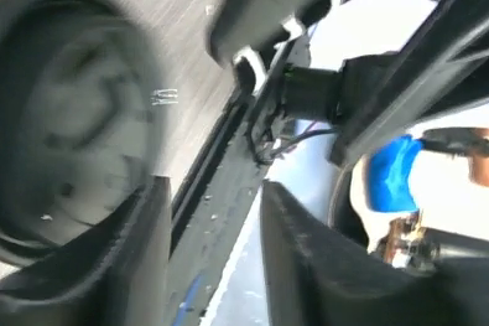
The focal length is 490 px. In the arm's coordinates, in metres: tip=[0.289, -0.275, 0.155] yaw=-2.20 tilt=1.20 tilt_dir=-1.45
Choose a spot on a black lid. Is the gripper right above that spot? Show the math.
Black lid: pixel (37, 114)
Going straight down, the gripper lands at: (138, 173)
Error right in the image ≈ -0.037 m
Error up in the image ≈ 0.026 m
Image right, in the arm's axes = (cos(yaw), sin(yaw)) = (cos(-2.20), sin(-2.20)) = (-0.589, -0.808)
Image up, in the arm's axes = (-sin(yaw), cos(yaw)) = (0.808, -0.589)
Move = error right × image right + error up × image up = -0.037 × (-0.589, -0.808) + 0.026 × (0.808, -0.589) = (0.043, 0.015) m
New position = tip + move = (0.289, -0.275) + (0.043, 0.015) = (0.332, -0.260) m
Length of the move = √(0.043² + 0.015²) = 0.046 m
Lined up (within 0.02 m)? 0.046 ≥ 0.02, so no
